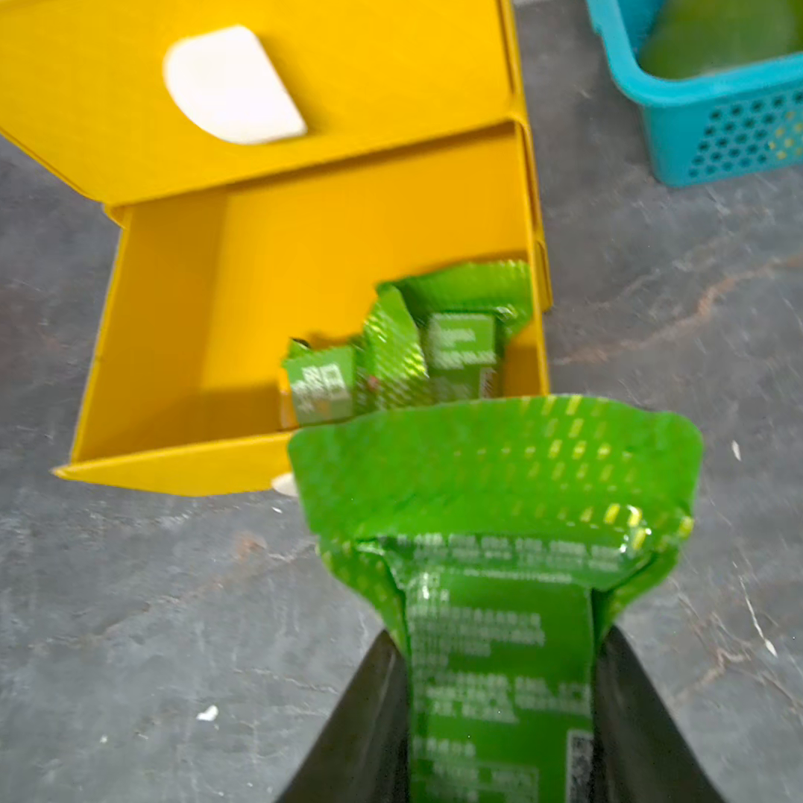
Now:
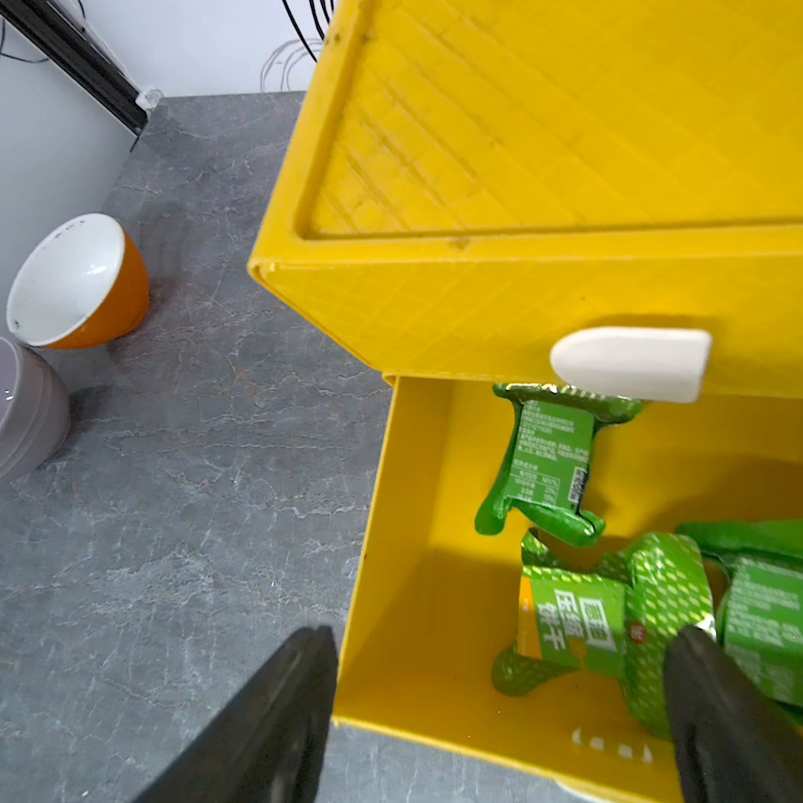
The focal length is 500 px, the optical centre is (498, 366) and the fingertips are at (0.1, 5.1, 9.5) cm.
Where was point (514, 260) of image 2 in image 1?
out of view
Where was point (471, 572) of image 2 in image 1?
[243, 398]
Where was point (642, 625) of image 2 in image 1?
[376, 377]
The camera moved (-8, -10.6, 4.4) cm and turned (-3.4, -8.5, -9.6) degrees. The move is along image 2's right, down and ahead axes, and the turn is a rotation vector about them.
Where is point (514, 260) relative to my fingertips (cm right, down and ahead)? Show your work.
Same point in image 1: out of view, so can't triangulate
Depth ≈ 10.6 cm
Right of the camera ≈ 0.3 cm
Down from the camera ≈ -2.1 cm
From the fingertips = (right, down, depth) − fingertips = (0.3, -2.1, 10.6) − (0.1, 5.1, 9.5) = (0.2, -7.2, 1.1) cm
Is that point where the fingertips would close? no
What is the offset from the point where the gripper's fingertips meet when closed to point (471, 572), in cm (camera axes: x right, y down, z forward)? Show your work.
Same point in image 1: (243, 398)
Lens distortion: small
Without the rotation = (243, 398) rotated by (3.4, 8.5, 9.6) degrees = (331, 333)
Disparity in y = 333 − 572 = -239 px
Pixels from centre = 333 − 366 = -33 px
Depth = (focal length × move down − pixels from centre × move ahead) ÷ disparity = (500 × (-10.6) − (-33) × 4.4) ÷ (-239) = (-5300 − (-145.2)) ÷ (-239) = -5154.8 ÷ (-239) = 21.6 cm
Right of the camera ≈ -1.1 cm
Down from the camera ≈ 8.3 cm
From the fingertips = (right, down, depth) − fingertips = (-1.1, 8.3, 21.6) − (0.1, 5.1, 9.5) = (-1.2, 3.2, 12.1) cm
Is that point where the fingertips would close? no
